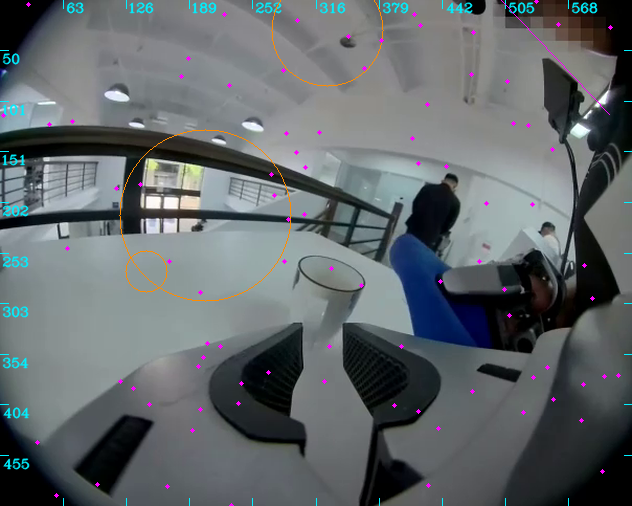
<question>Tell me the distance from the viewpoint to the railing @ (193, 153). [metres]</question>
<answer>approx. 0.37 m</answer>
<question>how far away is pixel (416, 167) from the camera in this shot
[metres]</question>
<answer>approx. 3.16 m</answer>
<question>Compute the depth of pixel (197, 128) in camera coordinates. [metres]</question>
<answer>approx. 3.78 m</answer>
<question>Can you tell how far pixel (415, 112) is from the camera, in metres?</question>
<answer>approx. 2.03 m</answer>
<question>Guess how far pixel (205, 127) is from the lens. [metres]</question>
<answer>approx. 3.92 m</answer>
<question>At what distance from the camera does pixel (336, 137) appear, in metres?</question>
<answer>approx. 3.14 m</answer>
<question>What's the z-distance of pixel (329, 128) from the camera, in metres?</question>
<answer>approx. 3.19 m</answer>
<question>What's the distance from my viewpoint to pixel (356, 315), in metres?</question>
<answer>approx. 0.27 m</answer>
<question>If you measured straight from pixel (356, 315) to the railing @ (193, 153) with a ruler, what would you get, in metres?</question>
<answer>approx. 0.63 m</answer>
